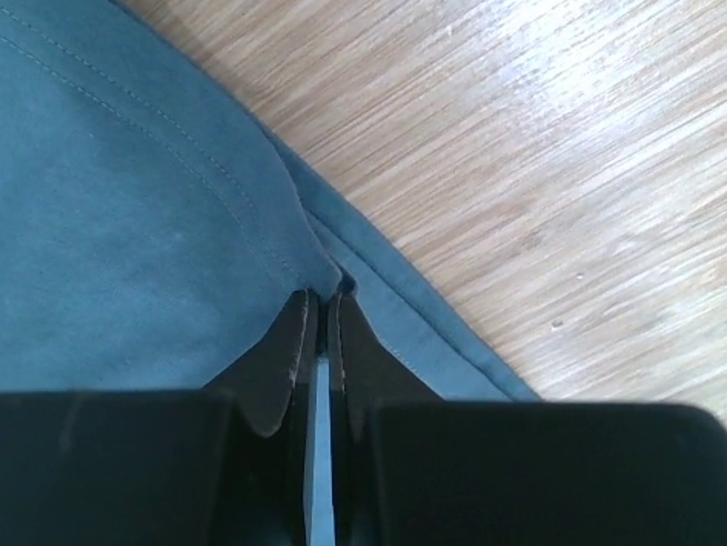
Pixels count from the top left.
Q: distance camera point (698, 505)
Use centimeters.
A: 3.2 centimeters
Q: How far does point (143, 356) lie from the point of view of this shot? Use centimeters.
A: 19.7 centimeters
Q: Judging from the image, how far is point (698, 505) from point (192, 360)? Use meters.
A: 0.183 meters
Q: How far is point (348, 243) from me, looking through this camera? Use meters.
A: 0.179 meters
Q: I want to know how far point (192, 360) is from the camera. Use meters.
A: 0.198 meters
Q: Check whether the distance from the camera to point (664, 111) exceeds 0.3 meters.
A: no
